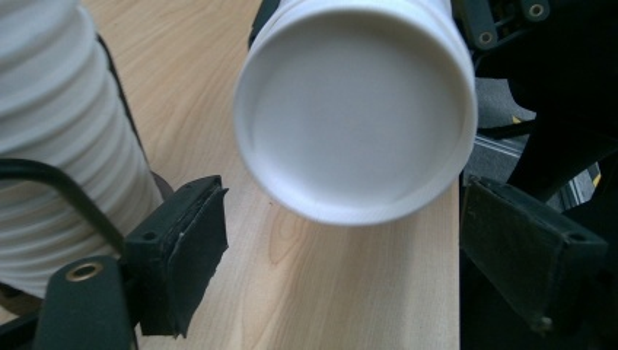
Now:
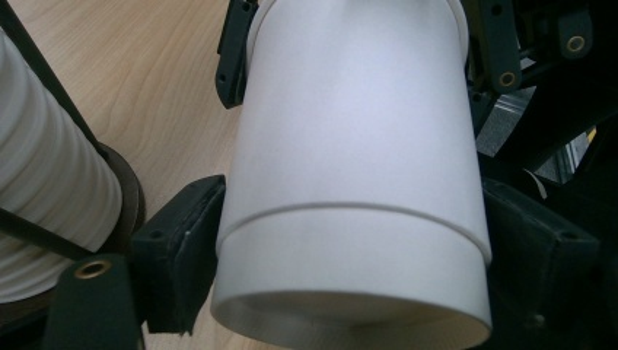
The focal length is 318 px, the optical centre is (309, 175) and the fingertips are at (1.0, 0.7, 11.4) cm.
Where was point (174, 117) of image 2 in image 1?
[209, 151]
